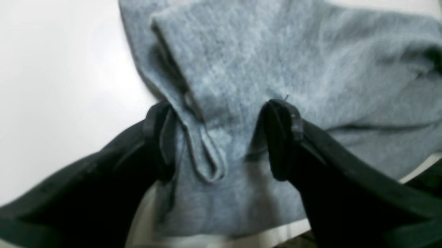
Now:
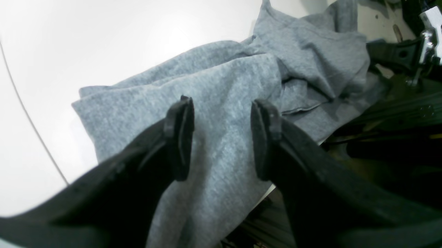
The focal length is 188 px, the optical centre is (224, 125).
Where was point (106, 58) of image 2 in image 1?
out of view
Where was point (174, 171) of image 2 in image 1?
on the gripper
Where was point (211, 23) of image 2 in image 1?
out of view
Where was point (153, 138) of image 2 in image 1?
on the gripper
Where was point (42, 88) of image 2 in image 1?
out of view
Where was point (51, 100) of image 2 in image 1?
out of view
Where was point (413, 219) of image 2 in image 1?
on the gripper
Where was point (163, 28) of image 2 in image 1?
out of view
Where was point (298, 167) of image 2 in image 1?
on the gripper
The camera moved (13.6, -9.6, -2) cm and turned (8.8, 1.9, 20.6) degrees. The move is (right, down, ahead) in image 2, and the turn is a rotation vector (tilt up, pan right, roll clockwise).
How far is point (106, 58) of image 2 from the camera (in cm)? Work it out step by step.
In image 1: out of view, so can't triangulate
Estimated depth ≈ 19.1 cm
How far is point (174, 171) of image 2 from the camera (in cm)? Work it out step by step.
In image 1: it moves with the camera, so can't triangulate
Estimated depth ≈ 8.8 cm
